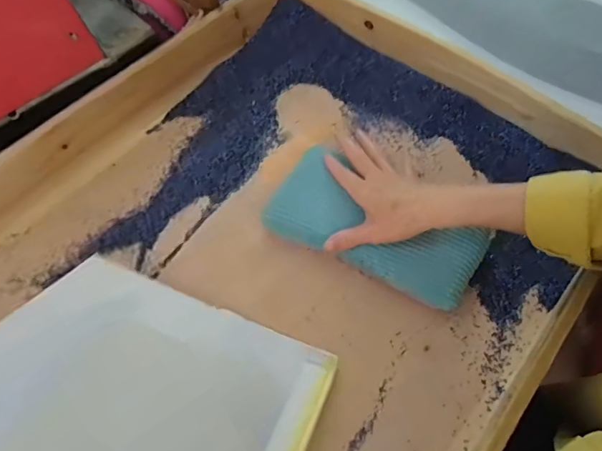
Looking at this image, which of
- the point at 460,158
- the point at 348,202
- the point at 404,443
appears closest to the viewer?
the point at 404,443

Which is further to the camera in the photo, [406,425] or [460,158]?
[460,158]

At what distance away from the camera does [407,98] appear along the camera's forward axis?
61.7 centimetres

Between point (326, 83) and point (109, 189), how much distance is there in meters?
0.332

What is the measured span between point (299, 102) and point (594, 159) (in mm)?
407

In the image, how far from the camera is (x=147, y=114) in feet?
2.156

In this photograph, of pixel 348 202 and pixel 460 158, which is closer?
pixel 348 202

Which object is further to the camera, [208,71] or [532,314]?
[208,71]

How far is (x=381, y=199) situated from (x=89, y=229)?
14.36 inches

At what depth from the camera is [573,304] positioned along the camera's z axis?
0.397 meters

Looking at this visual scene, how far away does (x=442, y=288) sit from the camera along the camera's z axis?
44.8 cm

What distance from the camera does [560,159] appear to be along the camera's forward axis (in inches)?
21.29

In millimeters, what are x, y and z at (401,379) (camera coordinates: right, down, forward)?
(103, 157, 443)

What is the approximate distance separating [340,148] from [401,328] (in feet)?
0.728

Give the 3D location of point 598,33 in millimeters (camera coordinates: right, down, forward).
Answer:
(418, -271, 572)

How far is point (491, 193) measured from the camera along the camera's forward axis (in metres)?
0.409

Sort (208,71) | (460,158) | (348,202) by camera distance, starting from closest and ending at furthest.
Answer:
(348,202) → (460,158) → (208,71)

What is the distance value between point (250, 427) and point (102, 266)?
22.6 centimetres

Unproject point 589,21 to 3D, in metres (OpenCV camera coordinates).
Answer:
(0.409, -0.290, 0.579)

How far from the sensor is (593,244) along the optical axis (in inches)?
14.36

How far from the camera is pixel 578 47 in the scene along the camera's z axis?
0.583 metres

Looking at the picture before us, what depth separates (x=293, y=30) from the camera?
70.1 centimetres

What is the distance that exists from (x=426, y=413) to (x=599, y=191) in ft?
0.863
